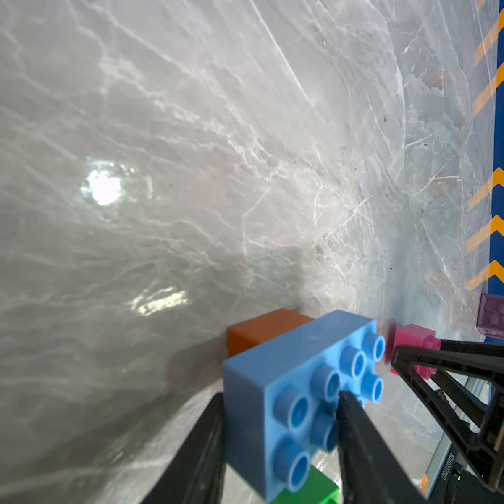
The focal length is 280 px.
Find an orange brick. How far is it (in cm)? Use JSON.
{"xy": [261, 327], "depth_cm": 11.2}
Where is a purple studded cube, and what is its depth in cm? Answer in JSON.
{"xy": [501, 316], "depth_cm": 45.4}
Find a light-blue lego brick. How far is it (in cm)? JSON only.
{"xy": [283, 376], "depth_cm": 7.8}
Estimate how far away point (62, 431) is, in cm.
7.5
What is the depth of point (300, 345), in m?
0.094
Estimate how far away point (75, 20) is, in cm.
7.1
